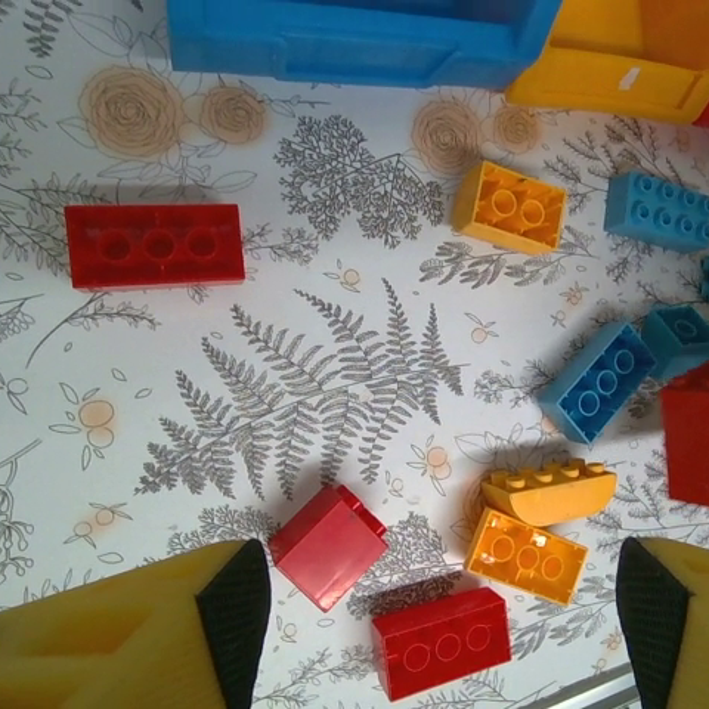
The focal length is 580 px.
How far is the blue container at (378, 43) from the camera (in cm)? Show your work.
Actual span ≈ 15.2 cm
Edge pixels: (170, 45), (542, 45)
Span in the image = 542 - 170 = 372 px
Distance from the camera = focal length · actual span / span in the image = 580 · 15.2 / 372 = 23.7 cm
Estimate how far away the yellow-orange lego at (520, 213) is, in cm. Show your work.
Actual span ≈ 5.4 cm
Edge pixels: (458, 191), (560, 227)
Span in the image = √((560 - 458)² + (227 - 191)²) = 108 px
Distance from the camera = focal length · actual span / span in the image = 580 · 5.4 / 108 = 29.0 cm
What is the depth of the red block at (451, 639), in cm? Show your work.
Actual span ≈ 6.5 cm
Edge pixels: (376, 661), (507, 623)
Span in the image = √((507 - 376)² + (661 - 623)²) = 136 px
Distance from the camera = focal length · actual span / span in the image = 580 · 6.5 / 136 = 27.7 cm
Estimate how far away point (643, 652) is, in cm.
8.4
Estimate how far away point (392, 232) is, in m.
0.29
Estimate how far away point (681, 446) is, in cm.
28.7
